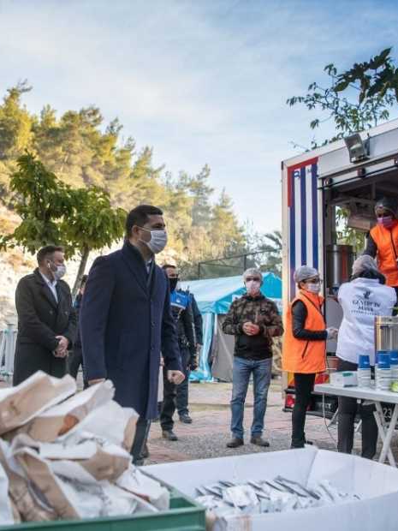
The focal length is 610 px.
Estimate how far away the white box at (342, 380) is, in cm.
452.3
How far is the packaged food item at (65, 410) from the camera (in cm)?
176.5
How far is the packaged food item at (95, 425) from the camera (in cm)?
181.4
